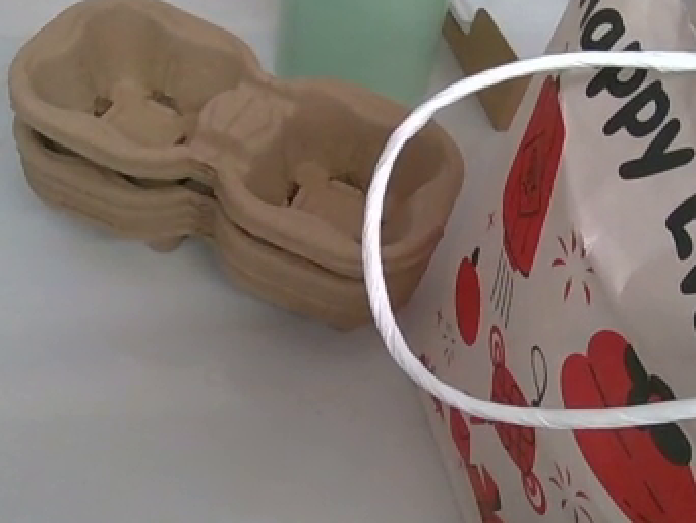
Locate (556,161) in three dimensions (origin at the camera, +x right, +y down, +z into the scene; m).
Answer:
(0.058, -0.028, 0.223)

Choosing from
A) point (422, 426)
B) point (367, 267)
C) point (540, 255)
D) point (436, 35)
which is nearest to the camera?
point (367, 267)

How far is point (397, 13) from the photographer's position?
17.91 inches

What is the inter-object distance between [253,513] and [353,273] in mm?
121

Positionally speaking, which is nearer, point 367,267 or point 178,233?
point 367,267

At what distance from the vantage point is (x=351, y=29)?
1.518ft

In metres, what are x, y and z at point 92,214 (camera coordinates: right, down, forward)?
(-0.124, -0.023, 0.392)

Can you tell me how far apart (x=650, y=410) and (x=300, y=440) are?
26.4cm

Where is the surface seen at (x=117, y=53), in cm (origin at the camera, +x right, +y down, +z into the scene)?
(-11.9, -10.7, 41.8)

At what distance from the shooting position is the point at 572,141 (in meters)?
0.215

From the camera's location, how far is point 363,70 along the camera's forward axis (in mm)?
487

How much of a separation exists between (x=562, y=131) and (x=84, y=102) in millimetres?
271

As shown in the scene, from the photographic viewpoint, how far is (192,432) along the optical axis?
387 millimetres

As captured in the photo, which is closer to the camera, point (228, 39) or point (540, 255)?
point (540, 255)

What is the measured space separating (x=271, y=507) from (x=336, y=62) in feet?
0.860

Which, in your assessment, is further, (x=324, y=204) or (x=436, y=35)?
(x=436, y=35)

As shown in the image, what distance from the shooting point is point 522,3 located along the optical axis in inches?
21.23

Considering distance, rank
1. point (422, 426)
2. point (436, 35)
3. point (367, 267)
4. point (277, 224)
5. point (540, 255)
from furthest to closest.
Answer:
1. point (436, 35)
2. point (422, 426)
3. point (277, 224)
4. point (540, 255)
5. point (367, 267)

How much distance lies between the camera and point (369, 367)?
1.370ft

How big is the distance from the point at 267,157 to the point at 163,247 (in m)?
0.092

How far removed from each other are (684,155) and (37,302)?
34.0 cm

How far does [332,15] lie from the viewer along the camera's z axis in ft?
1.507

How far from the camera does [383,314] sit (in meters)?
0.175
